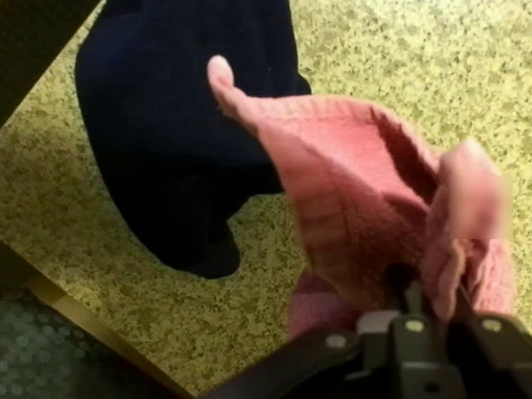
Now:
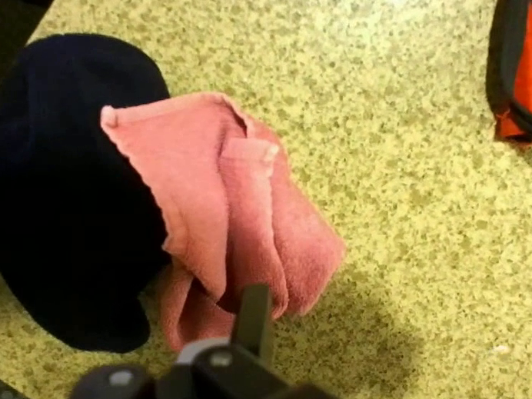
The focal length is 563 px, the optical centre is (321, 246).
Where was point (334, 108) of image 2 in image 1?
[456, 41]
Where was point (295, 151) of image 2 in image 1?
[410, 85]
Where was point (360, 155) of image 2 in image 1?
[477, 95]
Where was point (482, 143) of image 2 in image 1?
out of view
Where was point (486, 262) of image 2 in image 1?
out of view
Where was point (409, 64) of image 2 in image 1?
out of view
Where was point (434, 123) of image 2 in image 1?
out of view
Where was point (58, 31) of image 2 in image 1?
out of view
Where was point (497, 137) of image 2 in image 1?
out of view
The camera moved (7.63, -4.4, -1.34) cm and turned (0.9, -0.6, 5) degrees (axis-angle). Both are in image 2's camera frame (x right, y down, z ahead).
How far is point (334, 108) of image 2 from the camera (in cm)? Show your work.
Same point in image 1: (456, 41)
Lens distortion: small
Corrected for the turn = (456, 41) rotated by (-0.9, 0.6, -5) degrees = (443, 39)
Disparity in x = 443 - 334 = 109 px
Pixels from centre = 443 - 321 = 122 px
Depth = (focal length · move right - pixels from centre · move ahead) / disparity = (563 · 7.63 - 122 · (-1.34)) / 109 = (4295.69 - (-163.48)) / 109 = 4459.17 / 109 = 40.9 cm
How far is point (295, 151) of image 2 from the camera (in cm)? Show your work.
Same point in image 1: (410, 85)
Lens distortion: small
Corrected for the turn = (410, 85) rotated by (-0.9, 0.6, -5) degrees = (402, 87)
Disparity in x = 402 - 295 = 107 px
Pixels from centre = 402 - 321 = 81 px
Depth = (focal length · move right - pixels from centre · move ahead) / disparity = (563 · 7.63 - 81 · (-1.34)) / 107 = (4295.69 - (-108.54)) / 107 = 4404.23 / 107 = 41.2 cm
